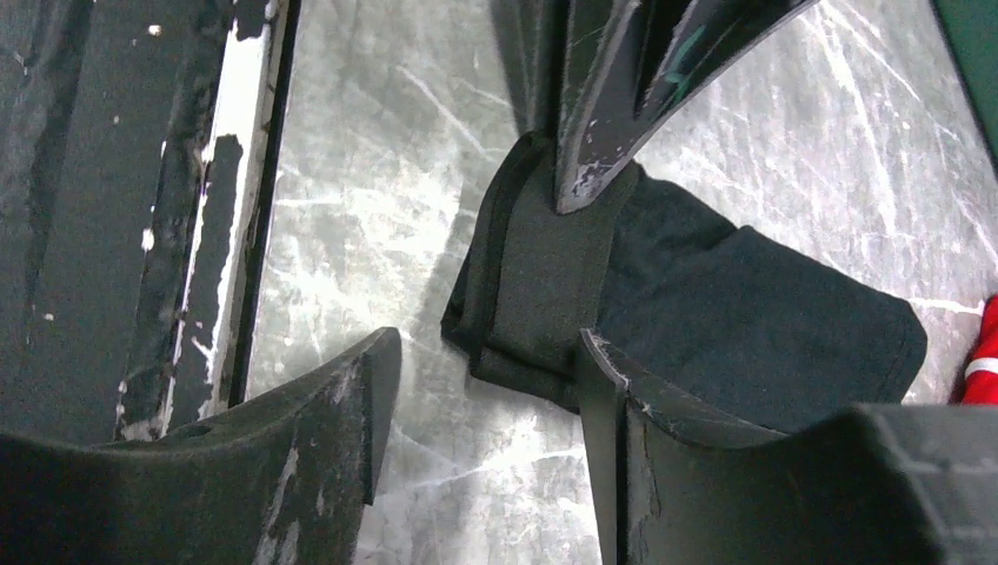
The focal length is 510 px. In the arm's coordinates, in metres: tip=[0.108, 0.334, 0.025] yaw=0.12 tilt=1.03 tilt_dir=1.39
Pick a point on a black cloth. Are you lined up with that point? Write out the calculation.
Black cloth: at (746, 323)
Spot straight below the gripper: (479, 343)
Offset right in the image ~ 0.124 m
Offset up in the image ~ 0.007 m
Image right, in the arm's axes = (cos(yaw), sin(yaw)) = (cos(0.12), sin(0.12)) = (0.993, 0.120)
Image up, in the arm's axes = (-sin(yaw), cos(yaw)) = (-0.120, 0.993)
Move = offset right * image right + offset up * image up = 0.124 * (0.993, 0.120) + 0.007 * (-0.120, 0.993) = (0.122, 0.022) m
Target = tip + move = (0.108, 0.334) + (0.122, 0.022) = (0.230, 0.356) m
Length of the move = sqrt(0.122**2 + 0.022**2) = 0.124 m
Lined up (within 0.02 m)? 0.124 >= 0.02, so no
